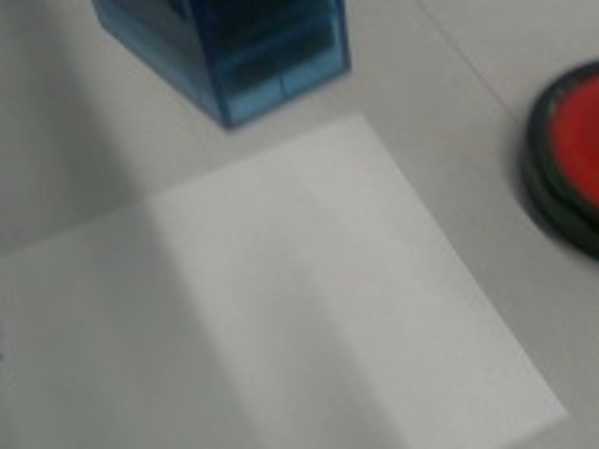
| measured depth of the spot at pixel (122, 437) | 7.1 inches |
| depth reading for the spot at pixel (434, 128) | 8.8 inches |
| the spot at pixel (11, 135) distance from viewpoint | 9.0 inches |
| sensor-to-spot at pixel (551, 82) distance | 8.4 inches |
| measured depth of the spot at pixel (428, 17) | 9.7 inches |
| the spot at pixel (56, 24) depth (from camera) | 10.0 inches |
